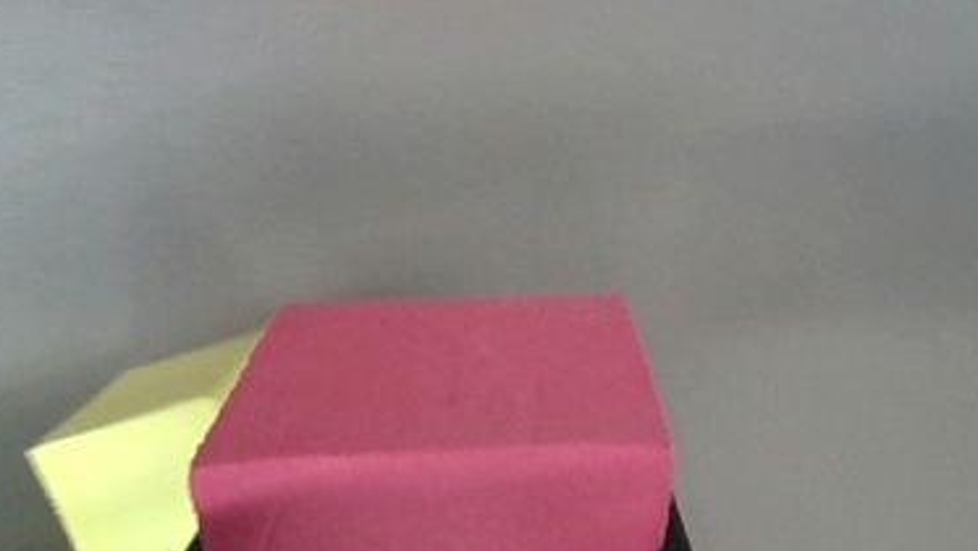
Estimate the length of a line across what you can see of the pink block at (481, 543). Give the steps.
Actual size ~ 5.7 cm
Edges: (205, 543), (659, 543)
Size in pixels = 659 - 205 = 454 px
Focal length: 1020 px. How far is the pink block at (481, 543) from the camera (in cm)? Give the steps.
Depth = focal length * actual size / size in pixels = 1020 * 5.7 / 454 = 12.8 cm
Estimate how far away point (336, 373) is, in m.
0.148
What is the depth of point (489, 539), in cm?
12.3
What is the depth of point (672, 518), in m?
0.143
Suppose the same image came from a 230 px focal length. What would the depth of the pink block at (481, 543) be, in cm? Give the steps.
Depth = focal length * actual size / size in pixels = 230 * 5.7 / 454 = 2.9 cm
